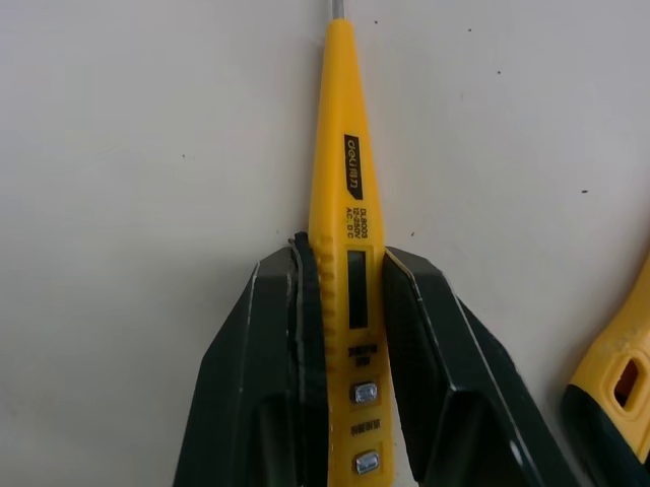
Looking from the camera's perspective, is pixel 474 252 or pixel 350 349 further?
pixel 474 252

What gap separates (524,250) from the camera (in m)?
0.111

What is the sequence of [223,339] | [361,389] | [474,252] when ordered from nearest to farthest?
[223,339] < [361,389] < [474,252]

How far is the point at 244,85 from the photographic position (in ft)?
0.337

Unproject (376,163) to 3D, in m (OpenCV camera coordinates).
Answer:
(0.014, -0.021, 0.106)

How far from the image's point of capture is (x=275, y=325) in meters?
0.065

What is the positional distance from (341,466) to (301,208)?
0.058m

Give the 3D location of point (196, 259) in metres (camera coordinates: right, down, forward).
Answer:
(-0.032, 0.004, 0.098)

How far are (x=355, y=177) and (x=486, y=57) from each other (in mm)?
55

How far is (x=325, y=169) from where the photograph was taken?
3.61 inches

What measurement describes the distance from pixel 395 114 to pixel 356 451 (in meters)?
0.084

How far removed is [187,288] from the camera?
0.318ft

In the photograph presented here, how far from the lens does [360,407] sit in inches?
3.39

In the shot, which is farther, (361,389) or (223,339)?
(361,389)

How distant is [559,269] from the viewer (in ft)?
0.368

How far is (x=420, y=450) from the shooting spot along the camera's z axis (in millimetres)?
69

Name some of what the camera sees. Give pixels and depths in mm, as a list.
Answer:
- slim yellow tester (339,152): 93 mm

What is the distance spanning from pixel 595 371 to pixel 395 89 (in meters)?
0.092
